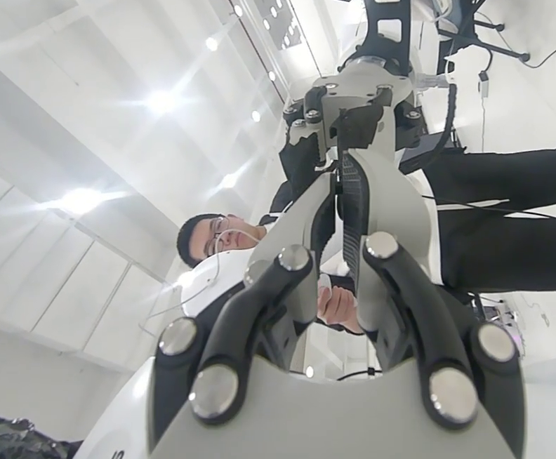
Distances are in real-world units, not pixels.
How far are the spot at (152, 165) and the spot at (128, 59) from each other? Going straight from the spot at (152, 165) to the spot at (128, 59) covers 152 centimeters.
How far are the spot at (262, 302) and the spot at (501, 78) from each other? Going straight from the spot at (262, 302) to the spot at (501, 78) covers 315 centimeters.
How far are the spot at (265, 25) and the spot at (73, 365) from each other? Going straight from the spot at (265, 25) to the spot at (73, 365) covers 625 centimeters.
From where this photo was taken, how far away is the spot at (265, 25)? The scene depth at the spot at (265, 25) is 598 centimeters.
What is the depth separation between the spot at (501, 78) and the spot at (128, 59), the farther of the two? The spot at (128, 59) is more remote from the camera than the spot at (501, 78) by 229 centimeters.
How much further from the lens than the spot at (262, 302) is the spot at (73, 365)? The extra depth of the spot at (73, 365) over the spot at (262, 302) is 449 centimeters.
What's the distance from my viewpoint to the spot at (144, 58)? The camera is separated from the spot at (144, 58) by 464 centimeters.
